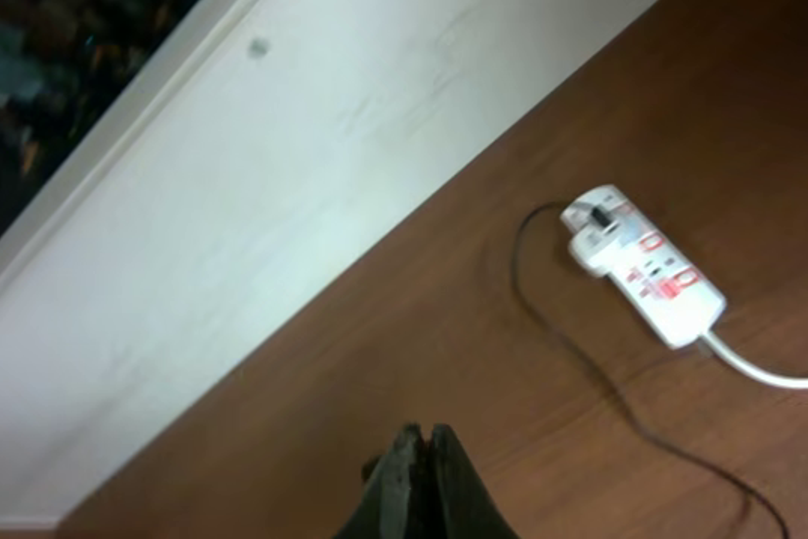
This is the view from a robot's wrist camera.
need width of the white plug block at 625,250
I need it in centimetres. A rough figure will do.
roughly 7cm
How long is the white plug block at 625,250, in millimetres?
roughly 205mm
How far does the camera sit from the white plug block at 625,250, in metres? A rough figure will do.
roughly 0.51m
